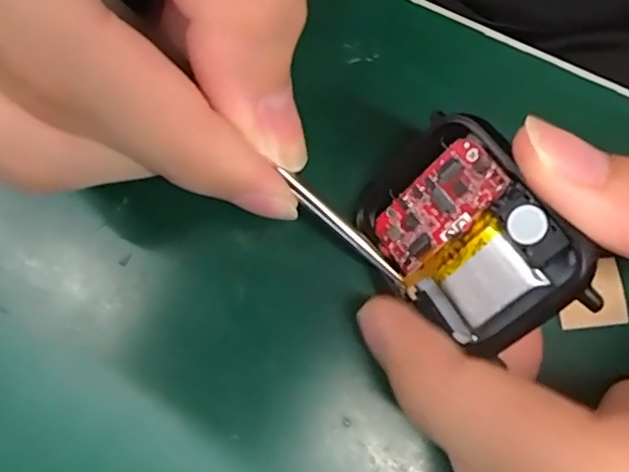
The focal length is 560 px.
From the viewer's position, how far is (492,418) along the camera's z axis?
0.082m

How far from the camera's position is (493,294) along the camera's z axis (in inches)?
4.33

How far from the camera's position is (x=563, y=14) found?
0.315 meters

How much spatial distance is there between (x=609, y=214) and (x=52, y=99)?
0.091m

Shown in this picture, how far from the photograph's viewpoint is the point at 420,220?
0.120m

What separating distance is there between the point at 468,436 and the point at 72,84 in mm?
78

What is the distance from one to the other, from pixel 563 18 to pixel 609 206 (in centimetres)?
26.6

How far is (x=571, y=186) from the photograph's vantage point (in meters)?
0.096

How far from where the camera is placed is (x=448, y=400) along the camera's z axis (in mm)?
88

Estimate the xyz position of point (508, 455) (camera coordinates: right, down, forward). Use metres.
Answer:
(0.027, 0.031, 0.078)

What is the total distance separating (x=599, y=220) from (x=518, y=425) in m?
0.038

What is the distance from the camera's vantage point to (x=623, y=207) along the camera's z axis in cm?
9.4

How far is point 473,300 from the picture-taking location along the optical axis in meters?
0.113

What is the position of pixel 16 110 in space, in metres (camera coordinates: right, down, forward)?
(-0.048, -0.020, 0.089)

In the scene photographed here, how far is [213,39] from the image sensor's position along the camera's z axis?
9.5 cm

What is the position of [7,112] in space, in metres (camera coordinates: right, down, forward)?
(-0.049, -0.020, 0.089)
